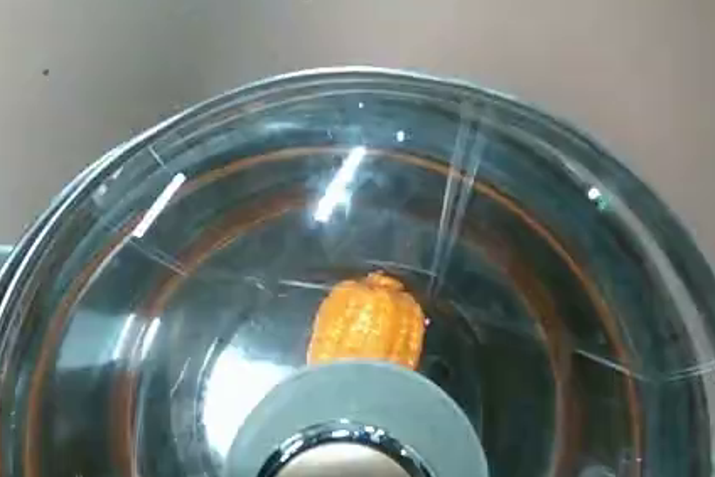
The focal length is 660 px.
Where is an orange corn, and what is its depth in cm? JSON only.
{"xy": [368, 319], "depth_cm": 24.2}
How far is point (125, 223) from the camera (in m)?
0.21
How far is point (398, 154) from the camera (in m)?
0.22
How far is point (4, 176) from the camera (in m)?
0.34
